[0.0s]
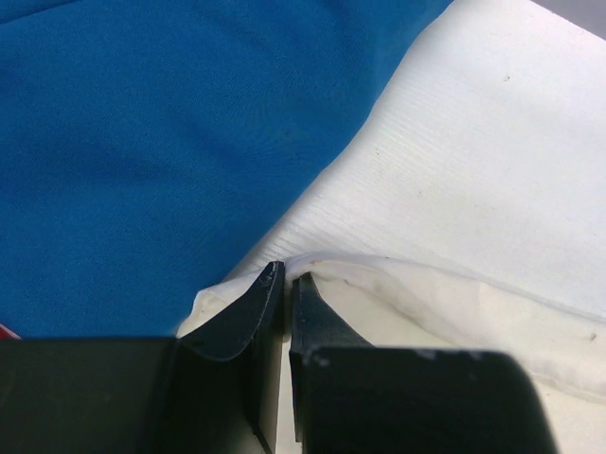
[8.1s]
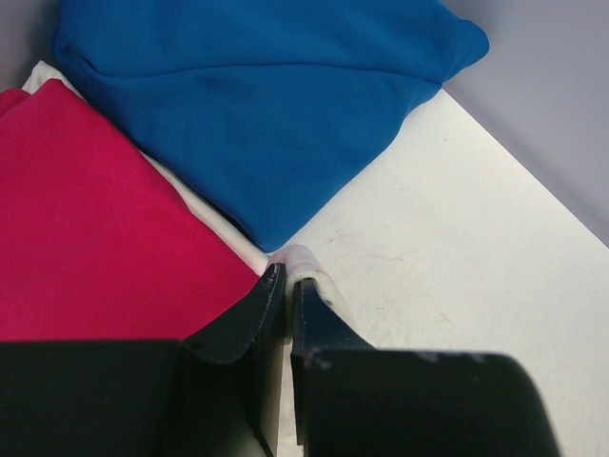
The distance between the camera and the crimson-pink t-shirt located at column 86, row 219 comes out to 26.3 centimeters.
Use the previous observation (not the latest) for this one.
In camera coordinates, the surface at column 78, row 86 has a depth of 14.7 centimeters.
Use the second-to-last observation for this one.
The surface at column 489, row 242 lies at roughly 22.0 centimeters from the camera.
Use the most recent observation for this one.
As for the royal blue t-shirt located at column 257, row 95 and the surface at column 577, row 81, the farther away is the surface at column 577, row 81.
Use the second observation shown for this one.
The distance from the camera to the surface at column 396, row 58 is 33.0 centimeters.
